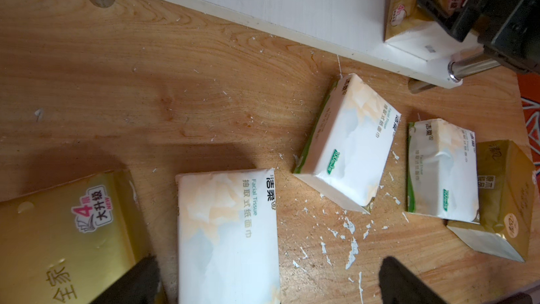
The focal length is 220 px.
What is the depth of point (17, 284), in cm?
12.5
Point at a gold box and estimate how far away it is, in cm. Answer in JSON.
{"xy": [41, 250], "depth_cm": 13.0}
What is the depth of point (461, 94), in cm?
44.1
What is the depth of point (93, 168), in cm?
20.5
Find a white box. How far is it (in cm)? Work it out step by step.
Position in the image: (442, 154)
Endpoints: (442, 218), (444, 120)
Size in the image = √((444 − 442)² + (218 − 120)²) = 98 px
Real size ≈ 12.9 cm
Depth = focal length × real size ÷ size in the image = 220 × 12.9 ÷ 98 = 29.0 cm
